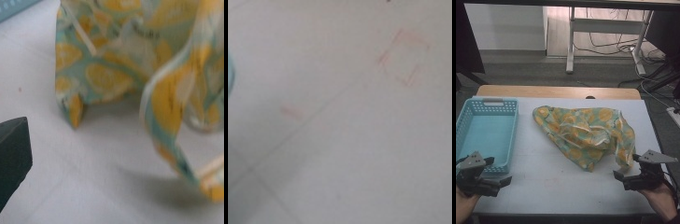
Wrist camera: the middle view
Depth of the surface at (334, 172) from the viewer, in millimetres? 199 millimetres.
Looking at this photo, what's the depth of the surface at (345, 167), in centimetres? 20.3 centimetres.
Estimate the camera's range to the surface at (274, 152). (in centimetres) 19.3 centimetres.
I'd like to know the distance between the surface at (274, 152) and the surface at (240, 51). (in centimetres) 7.0 centimetres.
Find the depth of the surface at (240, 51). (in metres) 0.217 metres.
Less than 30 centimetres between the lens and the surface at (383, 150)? Yes.
